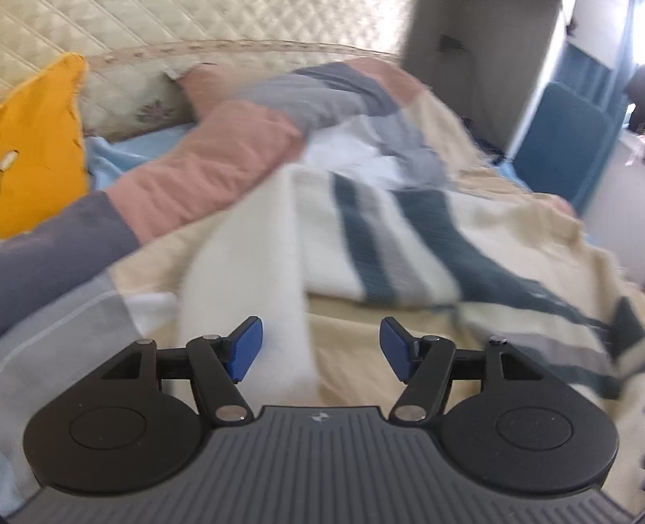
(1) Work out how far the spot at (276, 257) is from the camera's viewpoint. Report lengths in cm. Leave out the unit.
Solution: 20.3
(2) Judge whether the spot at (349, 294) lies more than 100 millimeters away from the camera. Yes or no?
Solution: Yes
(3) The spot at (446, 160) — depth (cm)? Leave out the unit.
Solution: 55.8
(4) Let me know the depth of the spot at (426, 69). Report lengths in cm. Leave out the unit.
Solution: 107.9
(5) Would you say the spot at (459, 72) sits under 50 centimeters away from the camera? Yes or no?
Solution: No
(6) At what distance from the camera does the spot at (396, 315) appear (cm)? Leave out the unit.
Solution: 27.8
